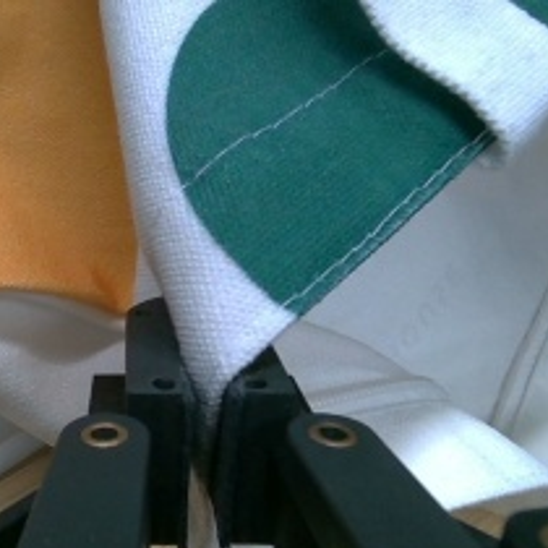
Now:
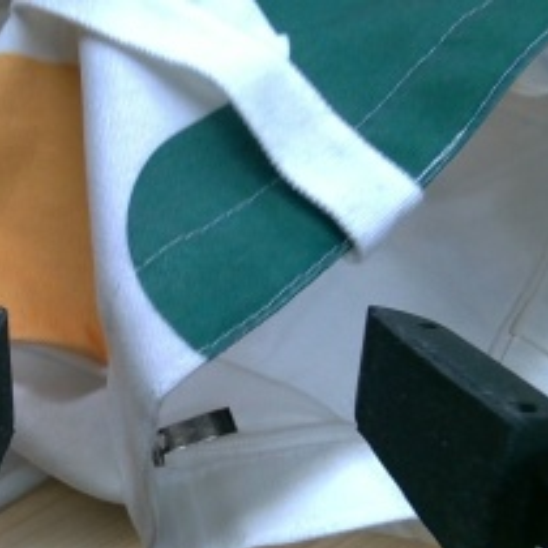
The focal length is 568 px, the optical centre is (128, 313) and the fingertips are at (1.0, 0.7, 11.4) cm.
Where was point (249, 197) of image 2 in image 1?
[334, 79]
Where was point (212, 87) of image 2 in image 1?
out of view
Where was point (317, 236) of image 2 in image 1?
[436, 132]
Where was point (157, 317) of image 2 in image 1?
[220, 253]
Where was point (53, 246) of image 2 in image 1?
[51, 170]
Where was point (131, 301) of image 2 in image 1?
[180, 231]
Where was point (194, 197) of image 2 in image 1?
[258, 80]
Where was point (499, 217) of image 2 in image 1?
out of view
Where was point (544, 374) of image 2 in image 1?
out of view
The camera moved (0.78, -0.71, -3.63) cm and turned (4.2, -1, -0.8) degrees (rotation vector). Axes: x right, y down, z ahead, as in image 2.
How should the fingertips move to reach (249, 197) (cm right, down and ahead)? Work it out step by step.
Same point in image 1: (334, 79)
Lens distortion: small
With the camera's turn undone = (334, 79) rotated by (-4.2, 1, 0.8) degrees = (343, 128)
Disparity in x = 343 − 249 = 94 px
Pixels from centre = 343 − 128 = 215 px
Depth = (focal length × move right − pixels from centre × move ahead) / disparity = (568 × 0.78 − 215 × (-3.63)) / 94 = (443.04 − (-780.45)) / 94 = 1223.49 / 94 = 13.0 cm
Right of the camera = (x − centre x) × depth / focal length = (249 − 128) × 13.0 / 568 = 2.8 cm
Down from the camera = (y − centre y) × depth / focal length = (197 − 313) × 13.0 / 568 = -2.7 cm
From the fingertips = (right, down, depth) − fingertips = (2.8, -2.7, 13.0) − (1.0, 0.7, 11.4) = (1.8, -3.4, 1.6) cm
If I closed now, would that point be between the fingertips? no
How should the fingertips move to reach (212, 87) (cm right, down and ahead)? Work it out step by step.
Same point in image 1: out of view, so can't triangulate
Depth ≈ 13.9 cm
Right of the camera = (x − centre x) × depth / focal length = (212 − 128) × 13.9 / 568 = 2.1 cm
Down from the camera = (y − centre y) × depth / focal length = (87 − 313) × 13.9 / 568 = -5.5 cm
From the fingertips = (right, down, depth) − fingertips = (2.1, -5.5, 13.9) − (1.0, 0.7, 11.4) = (1.1, -6.2, 2.5) cm
If I closed now, would that point be between the fingertips? no
